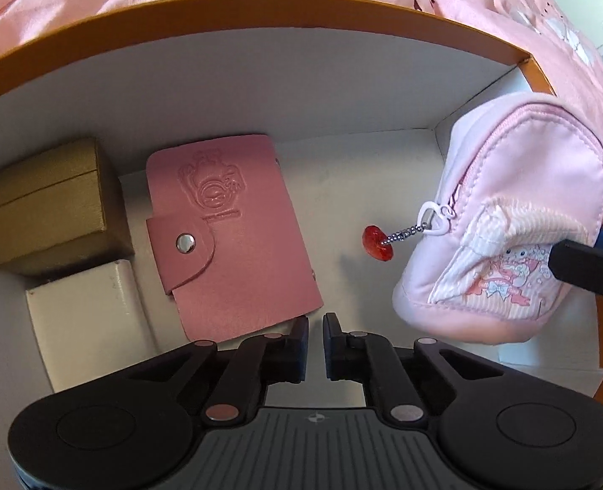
What is the Euclidean distance between the surface at (525, 147) and the surface at (361, 196) in millimeters?
=> About 120 mm, straight-line.
When you look at this photo, can you tell me which of the two, the surface at (525, 147) or the surface at (103, 281), is positioned farther away from the camera that took it?
=> The surface at (103, 281) is deeper.
Which is closer to the camera if you compare the surface at (333, 97) and the surface at (336, 402)?
=> Closer: the surface at (333, 97)
How much larger is the depth of the surface at (361, 196) than that of the surface at (352, 95) in millimeters?
=> The surface at (361, 196) is 48 mm farther back.
Along the viewing direction, how far away is the surface at (337, 135) in millimeters?
=> That's 198 mm.
